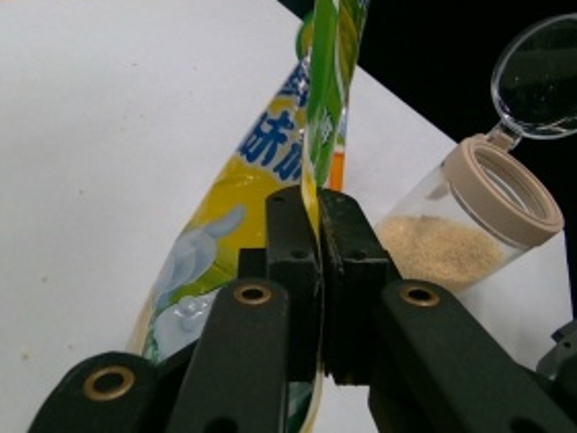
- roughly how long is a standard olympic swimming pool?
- an olympic swimming pool is 50 metres long.
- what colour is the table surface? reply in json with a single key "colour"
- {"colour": "white"}
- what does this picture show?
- a black gripper holding a colourful packet next to an open clear jar of tan granules on a white surface.
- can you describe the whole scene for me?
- a black gripper is pinching a shiny yellow and green packet with blue lettering over a white surface. to the right there's a clear jar with a beige rim and its lid flipped open, partly filled with tan granules. the background past the edge of the surface is dark.
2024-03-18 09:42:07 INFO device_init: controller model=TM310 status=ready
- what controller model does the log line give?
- it's TM310
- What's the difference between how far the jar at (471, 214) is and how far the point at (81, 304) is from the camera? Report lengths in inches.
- around 3.3 inches
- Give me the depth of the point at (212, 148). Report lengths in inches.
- around 12.1 inches
